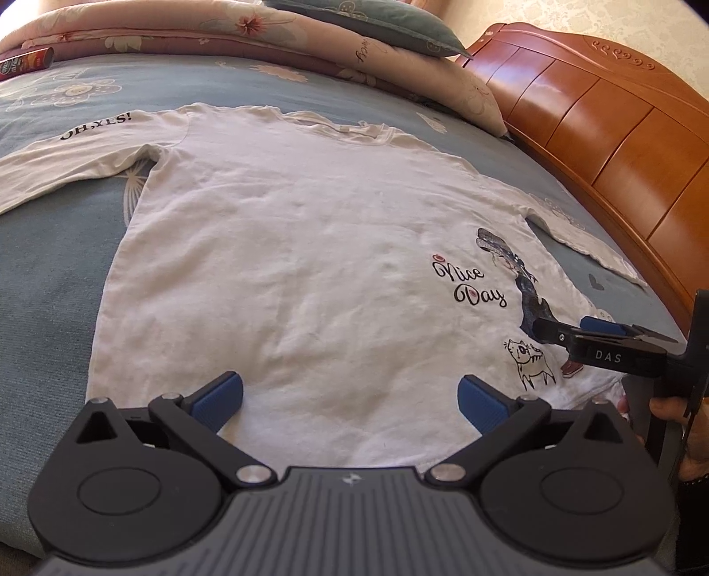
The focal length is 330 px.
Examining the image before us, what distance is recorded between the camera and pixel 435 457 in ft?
0.500

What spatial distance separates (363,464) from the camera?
5.50 inches

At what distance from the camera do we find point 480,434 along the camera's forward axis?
169 millimetres

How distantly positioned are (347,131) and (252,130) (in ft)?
0.499

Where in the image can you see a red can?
(26, 61)

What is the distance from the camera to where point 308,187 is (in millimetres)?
285

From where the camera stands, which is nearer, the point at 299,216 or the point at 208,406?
the point at 208,406

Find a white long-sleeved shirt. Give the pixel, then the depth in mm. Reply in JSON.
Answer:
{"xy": [283, 247], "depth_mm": 218}

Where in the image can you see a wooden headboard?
(621, 132)

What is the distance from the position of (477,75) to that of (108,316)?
175.0 centimetres

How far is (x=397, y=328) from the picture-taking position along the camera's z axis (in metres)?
0.202

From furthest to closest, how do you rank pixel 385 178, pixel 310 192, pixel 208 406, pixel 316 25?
pixel 316 25 > pixel 385 178 > pixel 310 192 > pixel 208 406

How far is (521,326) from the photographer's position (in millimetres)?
253

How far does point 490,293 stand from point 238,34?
0.920m

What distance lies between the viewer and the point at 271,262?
20.4 cm

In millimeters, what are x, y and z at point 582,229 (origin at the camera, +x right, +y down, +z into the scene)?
(509, -153, 584)

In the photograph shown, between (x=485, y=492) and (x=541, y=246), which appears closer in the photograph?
(x=485, y=492)

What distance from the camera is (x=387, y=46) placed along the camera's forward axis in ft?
2.591

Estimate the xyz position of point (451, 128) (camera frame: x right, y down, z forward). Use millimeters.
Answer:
(267, -452, 762)

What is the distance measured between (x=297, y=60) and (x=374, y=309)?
0.893 m
